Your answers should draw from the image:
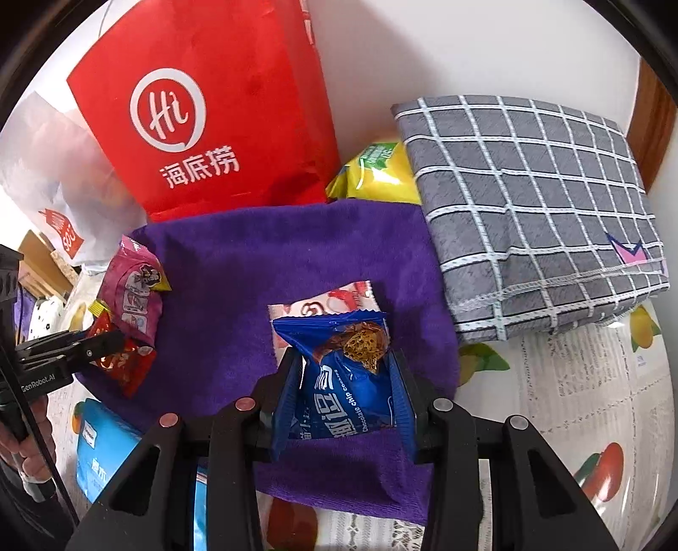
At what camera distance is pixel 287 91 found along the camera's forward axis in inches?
5.53

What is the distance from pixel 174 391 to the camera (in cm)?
16.9

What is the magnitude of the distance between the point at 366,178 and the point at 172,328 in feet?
0.728

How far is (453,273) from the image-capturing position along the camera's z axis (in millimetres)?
157

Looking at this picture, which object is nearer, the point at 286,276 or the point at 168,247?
the point at 286,276

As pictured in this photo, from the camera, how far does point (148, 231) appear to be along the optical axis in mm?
248

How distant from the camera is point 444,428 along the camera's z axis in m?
0.063

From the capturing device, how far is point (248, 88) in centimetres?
13.4

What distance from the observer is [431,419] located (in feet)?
0.224

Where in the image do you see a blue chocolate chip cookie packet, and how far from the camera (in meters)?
(348, 377), 0.094 meters

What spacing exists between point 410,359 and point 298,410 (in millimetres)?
70

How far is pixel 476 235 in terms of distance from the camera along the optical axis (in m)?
0.158

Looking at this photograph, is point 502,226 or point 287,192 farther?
point 287,192

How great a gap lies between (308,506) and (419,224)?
207 mm

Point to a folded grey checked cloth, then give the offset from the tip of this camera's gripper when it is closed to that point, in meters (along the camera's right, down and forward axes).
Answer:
(530, 204), offset (0.154, -0.107, 0.040)

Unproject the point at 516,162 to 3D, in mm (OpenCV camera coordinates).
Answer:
(156, -114, 179)

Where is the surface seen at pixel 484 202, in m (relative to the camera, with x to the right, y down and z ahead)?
(0.105, -0.064, 0.167)

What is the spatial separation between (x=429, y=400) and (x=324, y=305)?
105 millimetres

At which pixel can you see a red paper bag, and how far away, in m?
(220, 127), 0.159 m

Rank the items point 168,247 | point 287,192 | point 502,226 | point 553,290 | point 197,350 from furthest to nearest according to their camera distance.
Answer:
point 168,247 > point 287,192 > point 197,350 > point 502,226 > point 553,290

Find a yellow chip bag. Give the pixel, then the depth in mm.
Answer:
(382, 178), 208 mm

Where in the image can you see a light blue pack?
[101,445]

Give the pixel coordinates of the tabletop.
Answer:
(593, 382)
